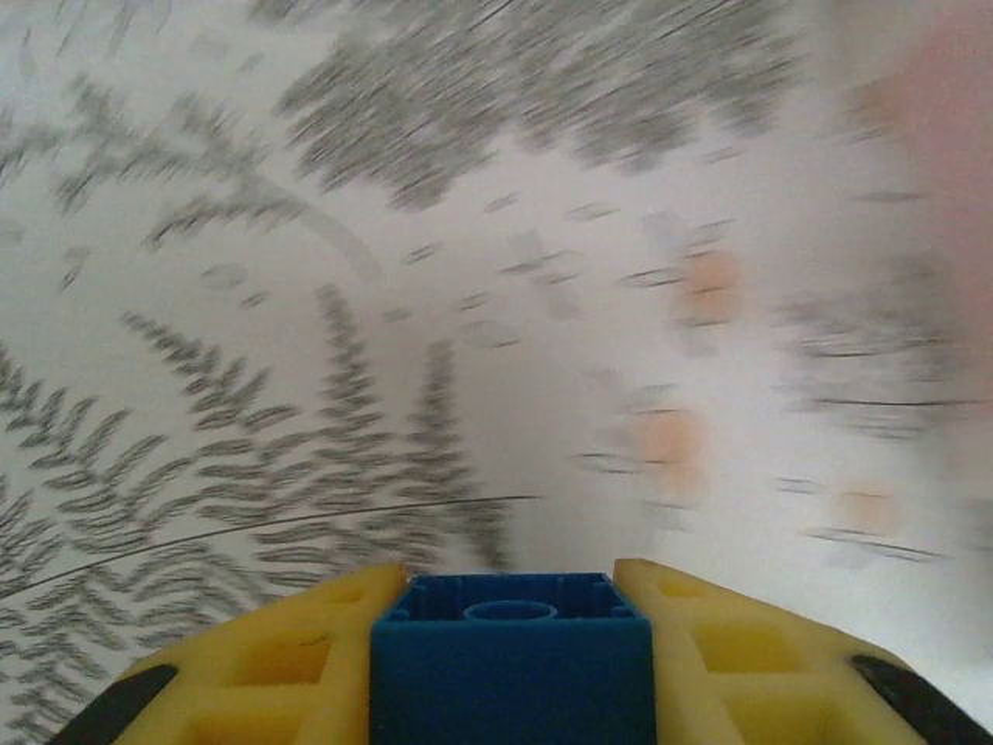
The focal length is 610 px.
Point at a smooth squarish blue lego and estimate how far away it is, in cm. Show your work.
Pixel: (484, 658)
Opposite edges: (371, 659), (652, 659)
Size in the image = 652 - 371 = 281 px
Physical size: about 3.2 cm
Depth = focal length * physical size / size in the image = 610 * 3.2 / 281 = 6.9 cm
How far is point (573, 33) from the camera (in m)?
0.143
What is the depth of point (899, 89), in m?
0.139
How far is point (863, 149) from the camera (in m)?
0.136
